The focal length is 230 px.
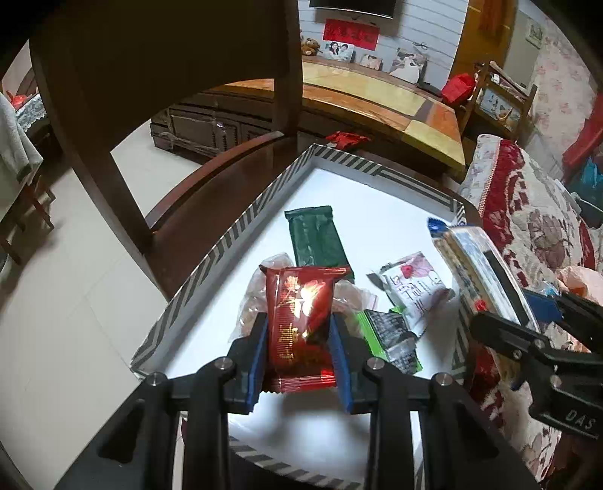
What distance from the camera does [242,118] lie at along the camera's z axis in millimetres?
667

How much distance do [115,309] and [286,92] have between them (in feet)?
2.525

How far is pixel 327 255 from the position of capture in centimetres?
21.4

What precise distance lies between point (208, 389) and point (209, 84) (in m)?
0.291

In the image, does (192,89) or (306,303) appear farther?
(192,89)

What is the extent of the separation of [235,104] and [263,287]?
745 mm

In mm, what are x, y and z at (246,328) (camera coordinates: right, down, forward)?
(-36, 47, 152)

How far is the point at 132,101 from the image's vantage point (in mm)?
132

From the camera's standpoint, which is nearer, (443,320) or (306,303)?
(306,303)

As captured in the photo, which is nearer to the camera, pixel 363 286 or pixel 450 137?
pixel 363 286

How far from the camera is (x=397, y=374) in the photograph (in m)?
0.070

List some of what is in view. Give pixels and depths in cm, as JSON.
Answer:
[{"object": "red foil snack packet", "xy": [299, 320], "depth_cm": 10.6}, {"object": "black-green packet", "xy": [392, 335], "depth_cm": 14.4}, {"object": "green packet", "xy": [316, 237], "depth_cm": 22.6}, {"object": "white flowered packet", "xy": [410, 283], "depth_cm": 18.9}]

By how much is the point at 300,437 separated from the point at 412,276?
0.163 metres

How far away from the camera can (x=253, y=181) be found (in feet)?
0.961

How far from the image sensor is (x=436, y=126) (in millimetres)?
509

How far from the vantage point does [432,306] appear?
7.06 inches

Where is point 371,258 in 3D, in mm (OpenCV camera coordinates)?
(74, -1, 228)

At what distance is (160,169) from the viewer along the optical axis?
974 mm
